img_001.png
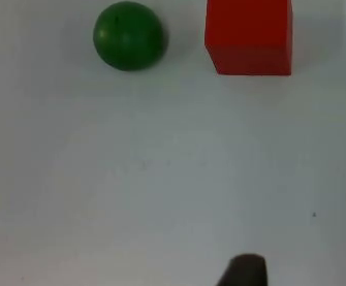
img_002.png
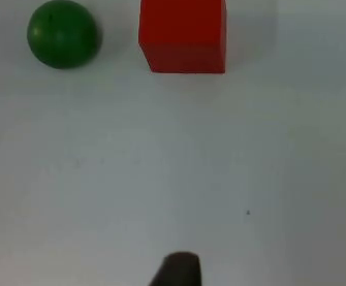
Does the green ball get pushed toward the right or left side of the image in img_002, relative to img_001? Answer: left
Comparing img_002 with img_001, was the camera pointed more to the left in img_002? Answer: no
